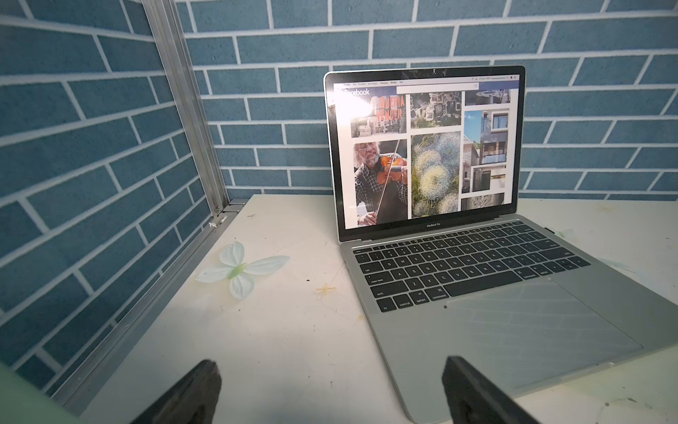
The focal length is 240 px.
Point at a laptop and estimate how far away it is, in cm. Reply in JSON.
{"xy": [469, 283], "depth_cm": 27.7}
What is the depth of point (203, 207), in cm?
48.4
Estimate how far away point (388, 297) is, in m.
0.27
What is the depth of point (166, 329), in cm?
24.8
